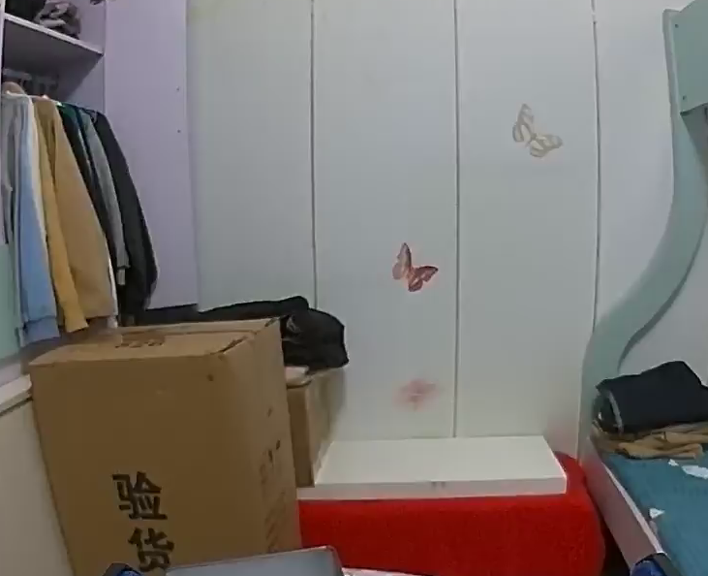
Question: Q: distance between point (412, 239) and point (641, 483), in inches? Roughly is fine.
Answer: 35

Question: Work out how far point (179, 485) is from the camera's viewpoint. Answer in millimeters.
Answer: 1022

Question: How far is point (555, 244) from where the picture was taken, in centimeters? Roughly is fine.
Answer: 161

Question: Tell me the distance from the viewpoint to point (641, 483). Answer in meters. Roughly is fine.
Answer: 1.22

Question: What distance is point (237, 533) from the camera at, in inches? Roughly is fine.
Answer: 40

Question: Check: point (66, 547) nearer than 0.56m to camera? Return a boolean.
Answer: false

